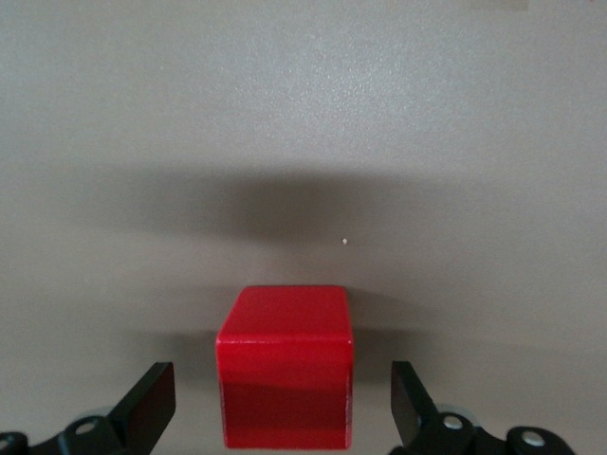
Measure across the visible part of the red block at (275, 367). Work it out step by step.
Actual size: about 4.8 cm
Edges: (218, 367), (352, 367)
Apparent size = 352 - 218 = 134 px
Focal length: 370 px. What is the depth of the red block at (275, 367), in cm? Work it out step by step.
Depth = focal length * actual size / apparent size = 370 * 4.8 / 134 = 13.3 cm
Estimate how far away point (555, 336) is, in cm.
17.9
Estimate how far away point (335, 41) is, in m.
0.151
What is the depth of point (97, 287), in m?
0.180
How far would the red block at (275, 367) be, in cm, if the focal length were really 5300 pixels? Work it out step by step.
Depth = focal length * actual size / apparent size = 5300 * 4.8 / 134 = 189.9 cm
